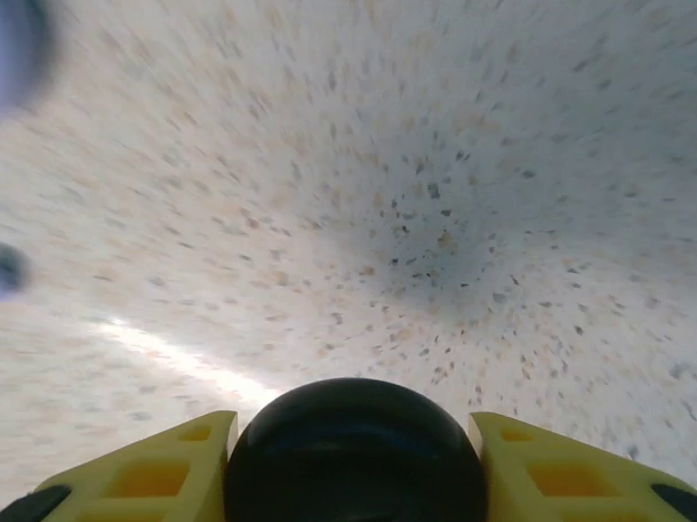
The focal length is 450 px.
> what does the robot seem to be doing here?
it seems to be moving something over a speckled surface, but the exact task isn't clear.
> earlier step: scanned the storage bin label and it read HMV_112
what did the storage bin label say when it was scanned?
HMV_112
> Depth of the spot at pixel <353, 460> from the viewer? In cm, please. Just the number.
7.1
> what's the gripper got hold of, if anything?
looks like a shiny, rounded black object
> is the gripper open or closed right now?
partly open, fingers apart
